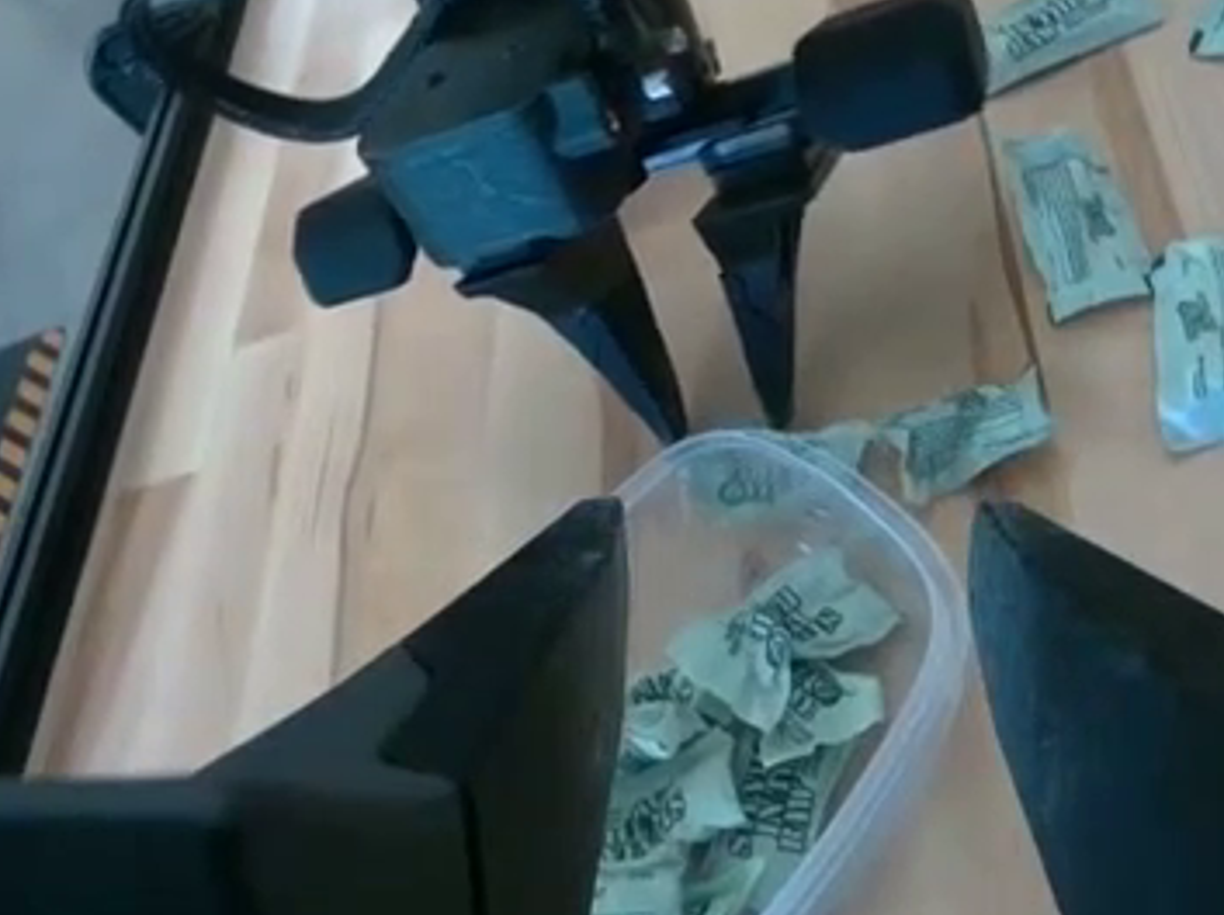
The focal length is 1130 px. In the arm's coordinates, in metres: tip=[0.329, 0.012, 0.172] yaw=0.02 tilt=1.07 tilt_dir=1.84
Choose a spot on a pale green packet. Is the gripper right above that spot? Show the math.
Pale green packet: at (1073, 206)
Where the gripper would land: (1088, 903)
Offset right in the image ≈ 0.034 m
Offset up in the image ≈ 0.167 m
Image right, in the arm's axes = (cos(yaw), sin(yaw)) = (cos(0.02), sin(0.02)) = (1.000, 0.020)
Image up, in the arm's axes = (-sin(yaw), cos(yaw)) = (-0.020, 1.000)
Move = offset right × image right + offset up × image up = 0.034 × (1.000, 0.020) + 0.167 × (-0.020, 1.000) = (0.031, 0.168) m
New position = tip + move = (0.329, 0.012) + (0.031, 0.168) = (0.360, 0.180) m
Distance to move = √(0.031² + 0.168²) = 0.171 m
Lined up (within 0.02 m)? 0.171 ≥ 0.02, so no
